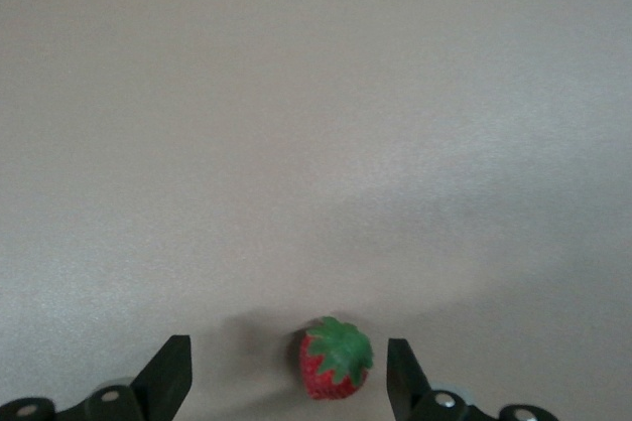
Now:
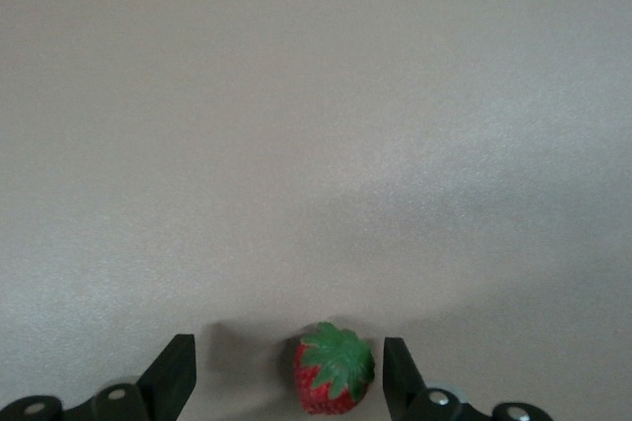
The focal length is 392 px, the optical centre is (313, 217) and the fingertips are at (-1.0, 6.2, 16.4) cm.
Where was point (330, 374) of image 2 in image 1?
[333, 363]
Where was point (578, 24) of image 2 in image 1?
[562, 45]
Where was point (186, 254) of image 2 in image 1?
[202, 254]
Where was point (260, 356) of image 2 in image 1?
[269, 347]
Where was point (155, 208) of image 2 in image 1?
[173, 212]
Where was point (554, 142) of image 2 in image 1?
[538, 153]
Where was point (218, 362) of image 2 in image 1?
[230, 353]
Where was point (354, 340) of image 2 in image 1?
[355, 333]
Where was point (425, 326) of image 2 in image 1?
[419, 321]
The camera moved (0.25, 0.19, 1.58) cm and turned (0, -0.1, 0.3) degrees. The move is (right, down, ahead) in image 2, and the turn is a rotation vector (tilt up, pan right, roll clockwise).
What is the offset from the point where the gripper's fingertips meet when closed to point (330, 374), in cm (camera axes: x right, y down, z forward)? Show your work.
Same point in image 1: (333, 363)
Lens distortion: small
Without the rotation = (333, 363) rotated by (0, 0.1, -0.3) degrees = (334, 363)
Shift in y = 363 − 374 = -11 px
Pixels from centre = 363 − 217 = 146 px
Depth = (focal length × move down − pixels from centre × move ahead) ÷ shift = (392 × 0.19 − 146 × 1.58) ÷ (-11) = (74.48 − 230.68) ÷ (-11) = -156.2 ÷ (-11) = 14.2 cm
Right of the camera = (x − centre x) × depth ÷ focal length = (330 − 313) × 14.2 ÷ 392 = 0.6 cm
Down from the camera = (y − centre y) × depth ÷ focal length = (374 − 217) × 14.2 ÷ 392 = 5.7 cm
From the fingertips = (right, down, depth) − fingertips = (0.6, 5.7, 14.2) − (-1.0, 6.2, 16.4) = (1.6, -0.5, -2.2) cm
Between the fingers? yes
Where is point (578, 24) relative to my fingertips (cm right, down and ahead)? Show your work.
Same point in image 1: (562, 45)
Lens distortion: small
Without the rotation = (562, 45) rotated by (0, 0.1, -0.3) degrees = (562, 44)
Shift in y = 44 − 24 = 20 px
Pixels from centre = 44 − 217 = -173 px
Depth = (focal length × move down − pixels from centre × move ahead) ÷ shift = (392 × 0.19 − (-173) × 1.58) ÷ 20 = (74.48 − (-273.34)) ÷ 20 = 347.82 ÷ 20 = 17.4 cm
Right of the camera ≈ 11.9 cm
Down from the camera ≈ -8.7 cm
From the fingertips = (right, down, depth) − fingertips = (11.9, -8.7, 17.4) − (-1.0, 6.2, 16.4) = (12.9, -14.9, 1.0) cm
Between the fingers? no
